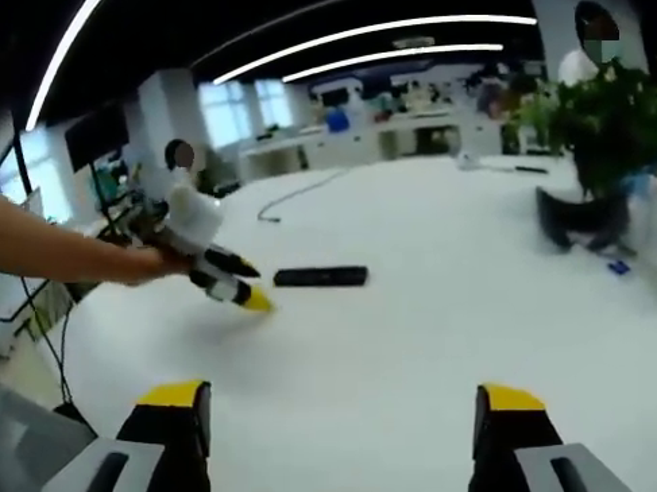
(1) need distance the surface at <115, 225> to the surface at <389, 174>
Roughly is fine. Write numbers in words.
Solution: One hundred ninety-two centimetres.
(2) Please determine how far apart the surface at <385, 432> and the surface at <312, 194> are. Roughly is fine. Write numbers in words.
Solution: Seventy-six centimetres.
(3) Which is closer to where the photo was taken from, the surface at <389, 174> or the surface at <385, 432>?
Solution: The surface at <385, 432>.
